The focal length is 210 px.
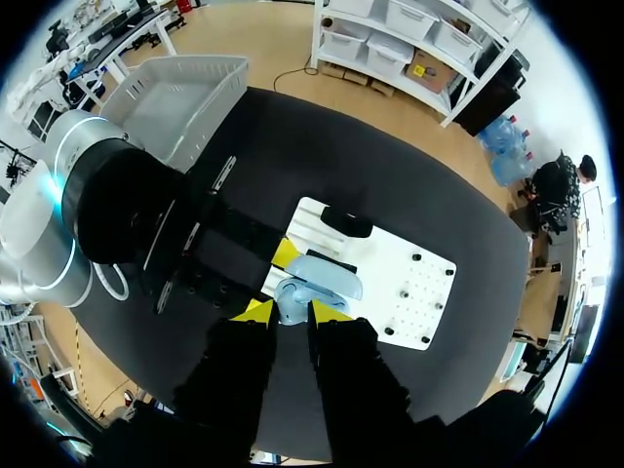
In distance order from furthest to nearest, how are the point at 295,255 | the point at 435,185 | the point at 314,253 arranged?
the point at 435,185 > the point at 314,253 > the point at 295,255

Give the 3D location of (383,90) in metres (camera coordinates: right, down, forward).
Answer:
(0.627, -1.030, 1.200)

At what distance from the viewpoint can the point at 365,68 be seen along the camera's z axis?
1.090 m

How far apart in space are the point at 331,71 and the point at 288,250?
166.0 centimetres

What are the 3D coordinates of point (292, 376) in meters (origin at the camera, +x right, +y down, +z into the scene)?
(-0.010, 0.227, 0.254)

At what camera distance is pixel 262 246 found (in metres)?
0.128

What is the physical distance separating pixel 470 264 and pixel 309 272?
0.369 m

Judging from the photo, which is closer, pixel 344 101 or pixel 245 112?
pixel 245 112

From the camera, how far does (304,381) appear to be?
9.96 inches

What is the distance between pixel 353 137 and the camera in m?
0.325

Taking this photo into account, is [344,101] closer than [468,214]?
No

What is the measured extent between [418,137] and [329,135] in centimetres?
124.9

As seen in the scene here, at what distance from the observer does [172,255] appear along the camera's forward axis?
123 mm

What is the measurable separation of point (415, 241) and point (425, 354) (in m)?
0.206

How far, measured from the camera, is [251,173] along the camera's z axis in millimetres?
308

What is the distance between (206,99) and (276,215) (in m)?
0.210

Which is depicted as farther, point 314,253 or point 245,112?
point 245,112

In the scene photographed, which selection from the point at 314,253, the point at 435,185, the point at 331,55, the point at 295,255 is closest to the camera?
the point at 295,255

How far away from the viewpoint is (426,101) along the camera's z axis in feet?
3.577

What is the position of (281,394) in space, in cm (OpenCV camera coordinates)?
(-2.9, 26.5, 24.7)

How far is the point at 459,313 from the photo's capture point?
273 mm

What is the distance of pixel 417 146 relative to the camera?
1.162 m

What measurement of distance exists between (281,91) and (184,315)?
1.456 meters
